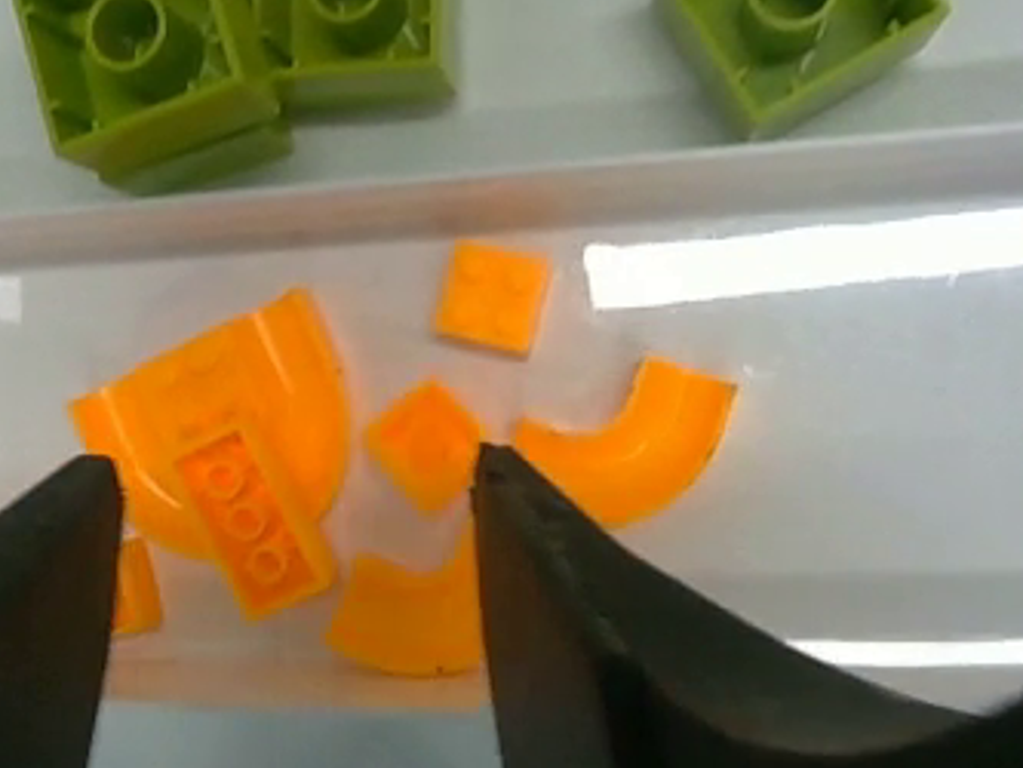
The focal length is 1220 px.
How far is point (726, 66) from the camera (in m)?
0.182
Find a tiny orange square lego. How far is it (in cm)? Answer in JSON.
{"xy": [493, 290], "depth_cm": 20.2}
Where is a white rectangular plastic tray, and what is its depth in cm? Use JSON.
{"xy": [1003, 305], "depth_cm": 19.0}
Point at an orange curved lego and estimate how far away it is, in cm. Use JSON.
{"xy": [622, 468], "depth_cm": 19.6}
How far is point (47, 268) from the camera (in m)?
0.232
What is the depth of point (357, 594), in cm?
20.6
